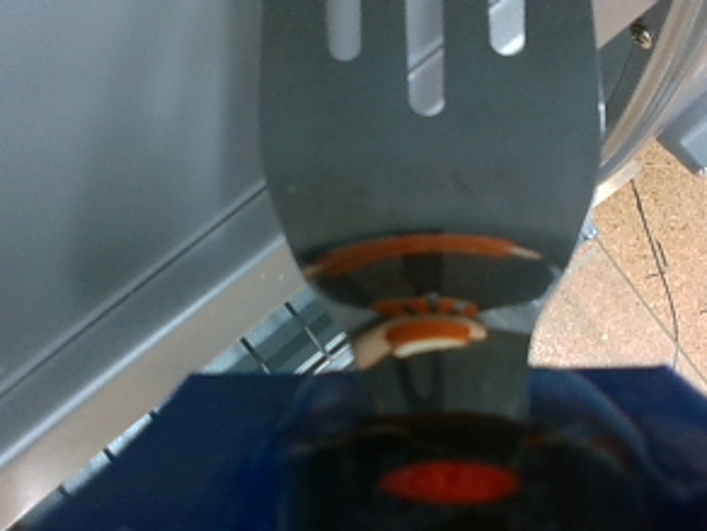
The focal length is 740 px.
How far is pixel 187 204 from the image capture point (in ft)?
0.41

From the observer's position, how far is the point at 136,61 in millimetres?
127

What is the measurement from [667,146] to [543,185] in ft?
0.65

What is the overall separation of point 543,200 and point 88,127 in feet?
0.25

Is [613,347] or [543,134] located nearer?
[543,134]

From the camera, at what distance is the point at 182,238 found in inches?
4.98

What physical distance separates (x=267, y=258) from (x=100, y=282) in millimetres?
28

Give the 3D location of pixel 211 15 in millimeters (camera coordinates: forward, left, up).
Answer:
(128, 24, 43)

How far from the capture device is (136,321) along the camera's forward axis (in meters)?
0.13

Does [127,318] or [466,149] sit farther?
[127,318]

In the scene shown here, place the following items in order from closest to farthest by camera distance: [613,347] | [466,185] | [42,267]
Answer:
[466,185], [42,267], [613,347]

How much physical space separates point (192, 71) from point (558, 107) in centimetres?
6.2

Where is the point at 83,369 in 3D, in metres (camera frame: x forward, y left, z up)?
(0.126, 0.045, -0.018)

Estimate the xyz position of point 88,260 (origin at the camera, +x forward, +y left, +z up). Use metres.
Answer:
(0.125, 0.044, 0.001)

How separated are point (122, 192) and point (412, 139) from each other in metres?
0.05

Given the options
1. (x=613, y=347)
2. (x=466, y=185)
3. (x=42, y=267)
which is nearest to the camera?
(x=466, y=185)

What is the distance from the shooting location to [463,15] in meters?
0.10

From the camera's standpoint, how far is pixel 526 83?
3.99 inches

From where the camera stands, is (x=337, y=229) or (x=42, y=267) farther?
(x=42, y=267)

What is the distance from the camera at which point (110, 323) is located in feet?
0.41

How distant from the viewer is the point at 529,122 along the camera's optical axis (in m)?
0.10

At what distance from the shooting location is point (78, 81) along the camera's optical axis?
0.417 feet
